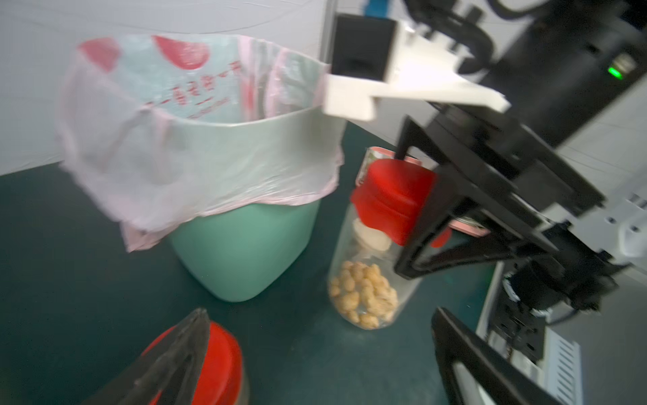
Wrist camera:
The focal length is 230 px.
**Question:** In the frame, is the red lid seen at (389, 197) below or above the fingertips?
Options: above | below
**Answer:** above

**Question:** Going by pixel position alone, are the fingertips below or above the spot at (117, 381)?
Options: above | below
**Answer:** above

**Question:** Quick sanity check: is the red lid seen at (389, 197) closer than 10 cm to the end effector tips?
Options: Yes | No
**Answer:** Yes

